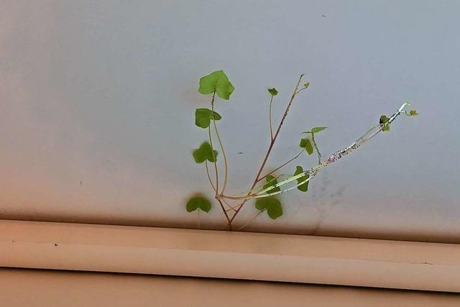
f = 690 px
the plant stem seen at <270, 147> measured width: 0.2cm
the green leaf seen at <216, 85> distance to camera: 46.6cm
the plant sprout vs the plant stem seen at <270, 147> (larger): The plant sprout
